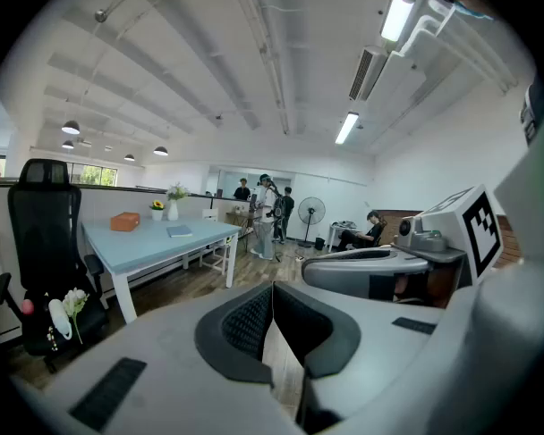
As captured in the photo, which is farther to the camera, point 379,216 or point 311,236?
point 311,236

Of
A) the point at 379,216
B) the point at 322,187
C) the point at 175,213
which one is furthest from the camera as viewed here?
the point at 322,187

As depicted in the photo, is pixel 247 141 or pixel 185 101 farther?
pixel 247 141

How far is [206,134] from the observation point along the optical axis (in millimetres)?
4438

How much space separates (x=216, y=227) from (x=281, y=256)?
1.853 metres

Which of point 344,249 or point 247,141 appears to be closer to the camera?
point 344,249

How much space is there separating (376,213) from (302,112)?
298.6 centimetres

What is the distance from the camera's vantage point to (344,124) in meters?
2.148

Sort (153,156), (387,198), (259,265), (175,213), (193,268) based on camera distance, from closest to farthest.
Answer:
(175,213) < (193,268) < (259,265) < (387,198) < (153,156)

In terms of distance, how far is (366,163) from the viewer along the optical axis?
3603 mm

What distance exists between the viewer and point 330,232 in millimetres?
3827

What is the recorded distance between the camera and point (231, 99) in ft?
8.362

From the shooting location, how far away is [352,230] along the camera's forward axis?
342.4 centimetres

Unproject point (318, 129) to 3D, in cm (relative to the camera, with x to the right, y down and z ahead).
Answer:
(139.2, -257.6, 345.1)

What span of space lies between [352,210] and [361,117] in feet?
8.303

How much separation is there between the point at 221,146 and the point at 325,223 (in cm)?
443.0

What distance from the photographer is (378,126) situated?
233.6 centimetres

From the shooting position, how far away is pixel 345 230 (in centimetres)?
293.5

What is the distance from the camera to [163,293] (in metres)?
1.039

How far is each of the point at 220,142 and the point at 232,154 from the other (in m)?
0.762

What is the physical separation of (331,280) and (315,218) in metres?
3.889

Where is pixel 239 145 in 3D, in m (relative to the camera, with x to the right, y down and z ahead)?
(-1.120, -2.507, 4.254)

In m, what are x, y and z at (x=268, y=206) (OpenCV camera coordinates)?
(-0.056, -0.196, 2.449)
